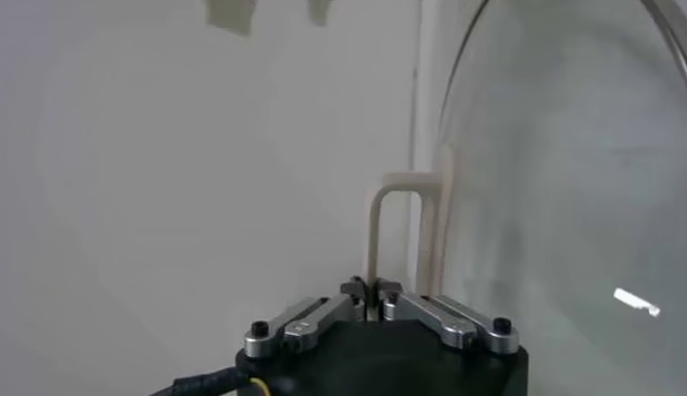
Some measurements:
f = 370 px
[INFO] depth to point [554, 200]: 19.4 centimetres
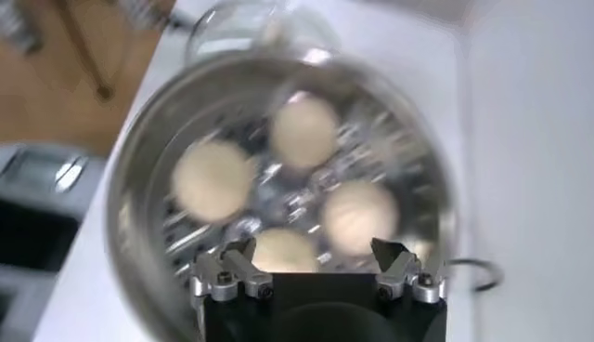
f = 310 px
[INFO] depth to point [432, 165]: 29.3 centimetres
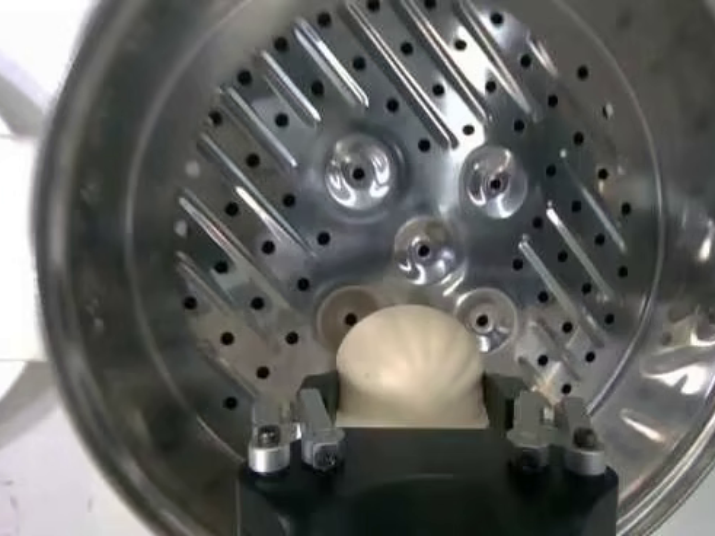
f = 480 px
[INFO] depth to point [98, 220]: 19.1 centimetres
